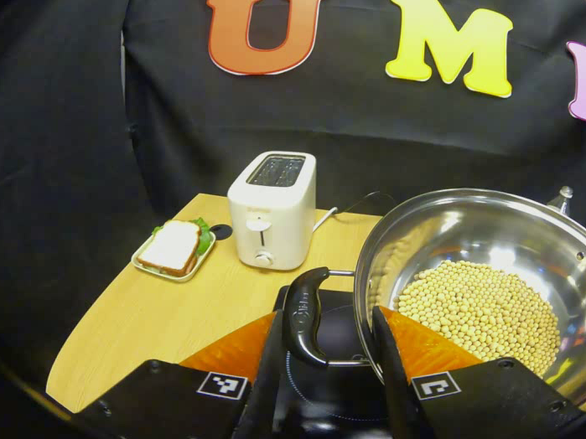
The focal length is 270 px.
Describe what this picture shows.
A robot gripper is at the black handle of a metal pan holding small beige beads or beans, with a toaster and a sandwich on a wooden table in front of a dark backdrop decorated with colourful letters.
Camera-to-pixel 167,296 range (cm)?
I'd say 37.4 centimeters.
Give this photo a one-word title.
Kitchen
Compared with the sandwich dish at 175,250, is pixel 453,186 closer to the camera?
No
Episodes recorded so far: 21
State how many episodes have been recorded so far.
So far, 21 episodes have been recorded.
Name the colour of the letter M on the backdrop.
The letter M is yellow.
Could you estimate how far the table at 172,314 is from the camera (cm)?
I'd estimate 34.6 centimeters.
